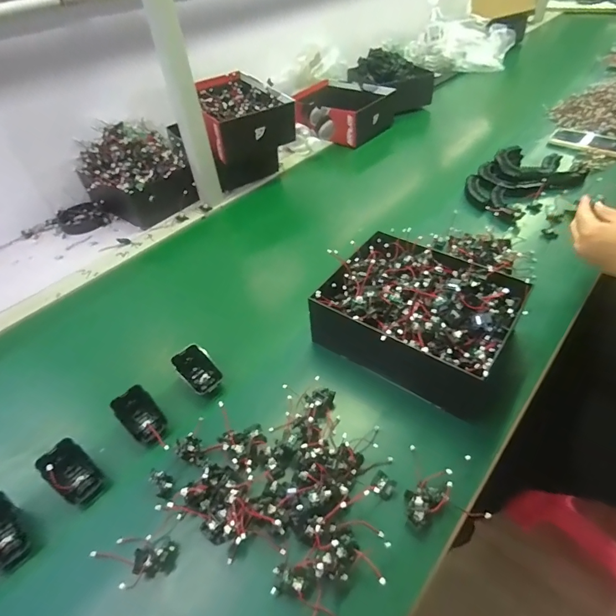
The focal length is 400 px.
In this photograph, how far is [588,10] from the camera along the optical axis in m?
2.00

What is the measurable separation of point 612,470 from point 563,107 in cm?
89.6

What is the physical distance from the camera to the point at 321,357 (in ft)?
1.93

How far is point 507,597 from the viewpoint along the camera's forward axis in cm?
88.0

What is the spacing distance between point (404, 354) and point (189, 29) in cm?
93.4

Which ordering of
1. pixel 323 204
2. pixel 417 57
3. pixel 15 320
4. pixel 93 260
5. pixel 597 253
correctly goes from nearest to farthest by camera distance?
pixel 597 253
pixel 15 320
pixel 93 260
pixel 323 204
pixel 417 57

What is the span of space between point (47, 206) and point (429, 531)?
1.00 m

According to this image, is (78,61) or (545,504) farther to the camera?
(545,504)

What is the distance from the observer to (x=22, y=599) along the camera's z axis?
1.296 ft

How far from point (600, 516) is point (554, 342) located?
734 mm

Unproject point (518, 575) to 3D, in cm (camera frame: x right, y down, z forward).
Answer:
(46.4, 59.0, 89.3)

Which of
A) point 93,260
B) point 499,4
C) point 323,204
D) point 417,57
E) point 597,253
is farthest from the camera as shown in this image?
point 499,4

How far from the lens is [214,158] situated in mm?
856

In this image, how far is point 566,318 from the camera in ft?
1.91

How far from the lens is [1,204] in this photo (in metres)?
0.87

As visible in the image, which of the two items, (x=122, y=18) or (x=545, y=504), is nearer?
(x=122, y=18)

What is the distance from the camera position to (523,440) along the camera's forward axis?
0.75 m

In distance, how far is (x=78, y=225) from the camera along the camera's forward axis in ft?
2.96

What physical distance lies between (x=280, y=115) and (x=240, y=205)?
0.21 m

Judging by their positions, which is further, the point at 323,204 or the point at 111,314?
the point at 323,204

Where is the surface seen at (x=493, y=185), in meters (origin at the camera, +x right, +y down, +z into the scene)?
(0.373, -0.246, 0.814)

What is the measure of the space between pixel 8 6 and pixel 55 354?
2.025 feet

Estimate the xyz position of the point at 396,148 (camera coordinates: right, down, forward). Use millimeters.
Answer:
(252, -452, 1144)
